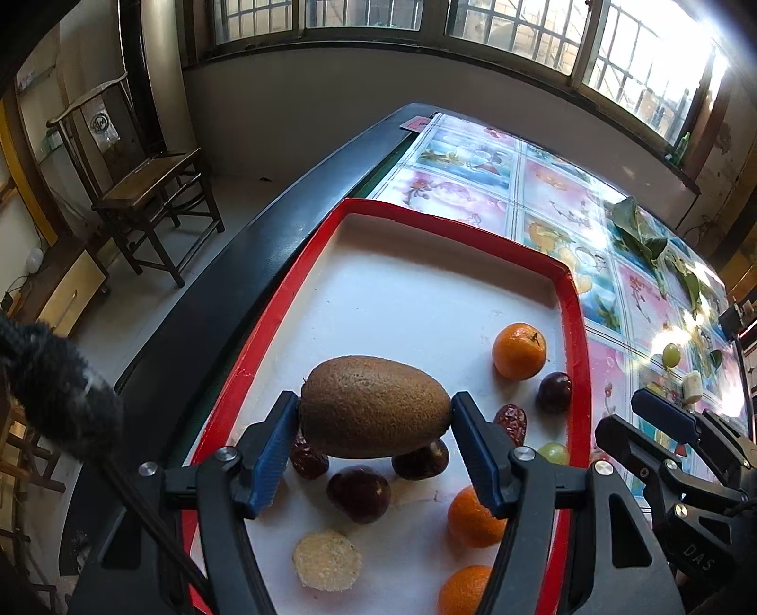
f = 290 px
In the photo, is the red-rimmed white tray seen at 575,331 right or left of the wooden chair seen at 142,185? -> right
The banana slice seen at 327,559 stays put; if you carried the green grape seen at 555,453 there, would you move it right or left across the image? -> left
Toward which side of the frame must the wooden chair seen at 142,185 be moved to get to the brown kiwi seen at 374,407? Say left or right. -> right
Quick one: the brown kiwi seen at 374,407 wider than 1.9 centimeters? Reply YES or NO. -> YES.
